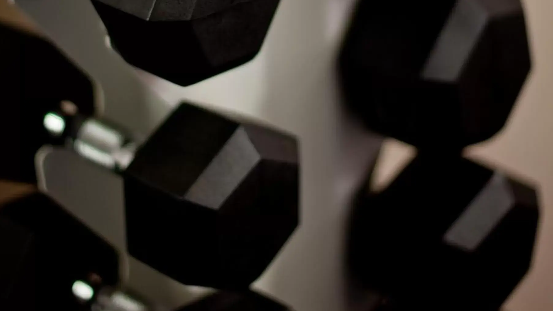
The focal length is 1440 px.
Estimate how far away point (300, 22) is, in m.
1.035
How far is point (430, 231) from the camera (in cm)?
104.7
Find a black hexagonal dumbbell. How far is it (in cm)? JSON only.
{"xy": [447, 237], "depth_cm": 103.3}
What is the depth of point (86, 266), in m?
1.073
